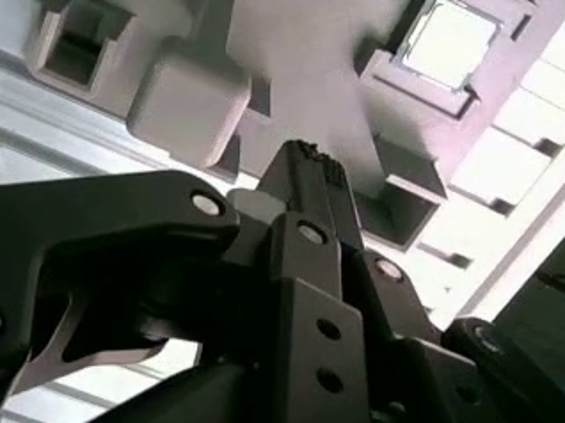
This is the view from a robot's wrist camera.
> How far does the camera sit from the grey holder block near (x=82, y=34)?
Roughly 12.5 in.
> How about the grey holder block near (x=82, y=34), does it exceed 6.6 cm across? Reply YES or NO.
NO.
